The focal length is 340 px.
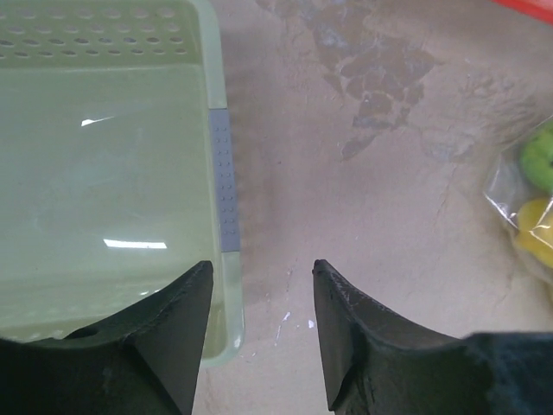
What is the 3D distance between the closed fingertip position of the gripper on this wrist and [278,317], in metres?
0.147

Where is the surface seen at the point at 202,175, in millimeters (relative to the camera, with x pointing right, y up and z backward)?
(-62, 27, -266)

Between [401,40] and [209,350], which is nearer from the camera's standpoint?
[209,350]

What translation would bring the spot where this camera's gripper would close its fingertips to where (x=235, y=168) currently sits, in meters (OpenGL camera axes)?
(-0.028, 0.059, -0.120)

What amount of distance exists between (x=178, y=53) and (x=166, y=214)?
121 millimetres

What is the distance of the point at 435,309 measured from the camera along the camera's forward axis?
0.297 meters

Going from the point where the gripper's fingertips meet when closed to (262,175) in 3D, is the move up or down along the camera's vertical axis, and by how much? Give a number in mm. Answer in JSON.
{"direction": "up", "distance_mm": 53}

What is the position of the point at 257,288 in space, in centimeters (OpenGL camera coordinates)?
(-2.0, -6.4, -27.6)

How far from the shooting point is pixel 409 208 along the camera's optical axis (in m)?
0.288

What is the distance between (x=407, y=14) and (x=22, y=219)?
347 millimetres

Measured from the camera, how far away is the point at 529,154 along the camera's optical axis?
267 millimetres

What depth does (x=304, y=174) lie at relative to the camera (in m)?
0.276

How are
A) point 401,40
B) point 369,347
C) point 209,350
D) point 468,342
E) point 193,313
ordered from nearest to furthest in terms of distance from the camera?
1. point 468,342
2. point 369,347
3. point 193,313
4. point 209,350
5. point 401,40

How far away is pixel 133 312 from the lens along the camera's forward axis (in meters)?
0.088

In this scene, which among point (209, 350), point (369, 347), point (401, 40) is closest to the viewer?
point (369, 347)

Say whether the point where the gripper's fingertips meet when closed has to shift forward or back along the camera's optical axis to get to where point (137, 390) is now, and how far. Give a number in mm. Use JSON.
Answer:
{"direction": "back", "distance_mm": 72}

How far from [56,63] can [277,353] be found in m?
0.282

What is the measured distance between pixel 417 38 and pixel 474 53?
0.176ft

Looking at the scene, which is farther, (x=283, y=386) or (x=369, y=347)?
(x=283, y=386)

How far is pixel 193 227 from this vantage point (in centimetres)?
26.7

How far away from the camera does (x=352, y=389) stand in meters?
0.091

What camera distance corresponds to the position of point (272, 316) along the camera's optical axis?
0.915 feet

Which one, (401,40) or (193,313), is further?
(401,40)

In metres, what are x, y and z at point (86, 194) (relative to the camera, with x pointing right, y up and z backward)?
(-0.148, 0.013, -0.255)

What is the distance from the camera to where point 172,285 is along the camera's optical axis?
11.1cm

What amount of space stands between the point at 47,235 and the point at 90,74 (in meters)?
0.126

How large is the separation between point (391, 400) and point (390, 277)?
0.794ft
